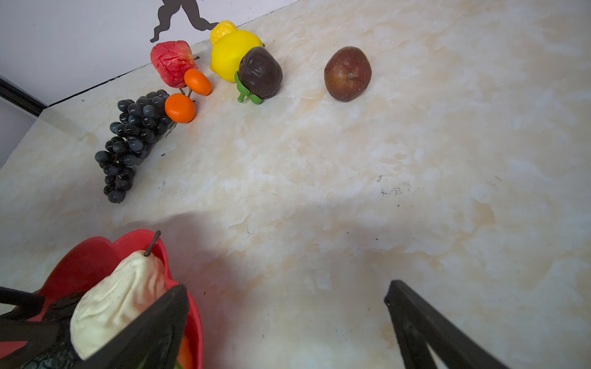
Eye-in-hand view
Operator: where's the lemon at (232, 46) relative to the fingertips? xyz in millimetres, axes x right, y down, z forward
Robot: [-82, -230, 209]
